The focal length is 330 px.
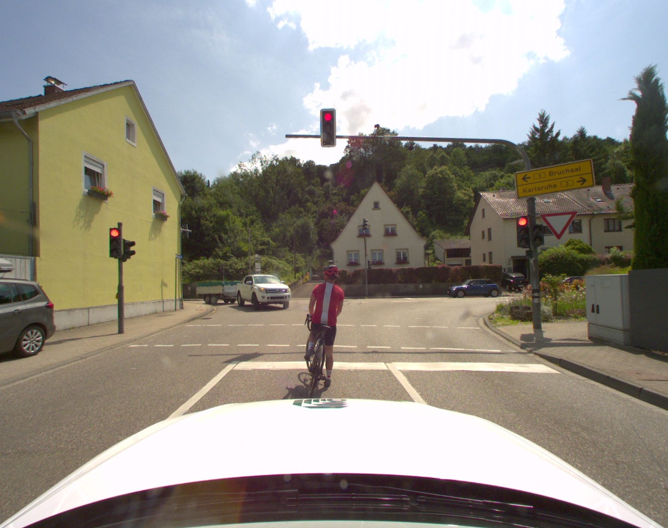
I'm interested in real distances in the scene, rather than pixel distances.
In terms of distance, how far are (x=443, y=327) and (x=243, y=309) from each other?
10377mm

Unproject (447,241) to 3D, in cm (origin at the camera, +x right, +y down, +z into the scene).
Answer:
(1806, -347, 5399)

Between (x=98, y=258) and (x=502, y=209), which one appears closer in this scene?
(x=98, y=258)

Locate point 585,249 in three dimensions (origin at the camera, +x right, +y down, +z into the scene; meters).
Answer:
(22.21, -1.16, 30.53)

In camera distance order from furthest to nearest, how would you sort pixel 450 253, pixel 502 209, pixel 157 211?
pixel 450 253 > pixel 502 209 > pixel 157 211

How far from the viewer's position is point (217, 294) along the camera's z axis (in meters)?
21.6

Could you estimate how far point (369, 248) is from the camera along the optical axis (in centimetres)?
3528

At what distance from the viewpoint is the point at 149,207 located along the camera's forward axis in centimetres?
1436

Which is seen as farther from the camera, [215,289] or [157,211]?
[215,289]

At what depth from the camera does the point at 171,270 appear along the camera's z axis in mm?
16030

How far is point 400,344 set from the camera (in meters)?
7.42

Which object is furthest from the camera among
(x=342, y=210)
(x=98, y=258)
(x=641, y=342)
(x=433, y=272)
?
(x=342, y=210)

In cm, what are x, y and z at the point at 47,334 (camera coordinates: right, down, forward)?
(-642, 156, 689)

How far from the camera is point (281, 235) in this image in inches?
2212

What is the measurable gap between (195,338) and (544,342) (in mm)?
8345

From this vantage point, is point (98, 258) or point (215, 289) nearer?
point (98, 258)

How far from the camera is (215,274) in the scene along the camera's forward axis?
32.6 meters

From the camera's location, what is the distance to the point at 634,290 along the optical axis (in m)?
6.43

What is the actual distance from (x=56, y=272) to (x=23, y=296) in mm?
3556

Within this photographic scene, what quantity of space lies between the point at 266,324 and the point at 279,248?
39652 mm

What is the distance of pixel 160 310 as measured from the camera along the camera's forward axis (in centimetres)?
1485

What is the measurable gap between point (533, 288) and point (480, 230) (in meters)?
28.7

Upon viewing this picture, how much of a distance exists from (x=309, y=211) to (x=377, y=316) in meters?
67.7
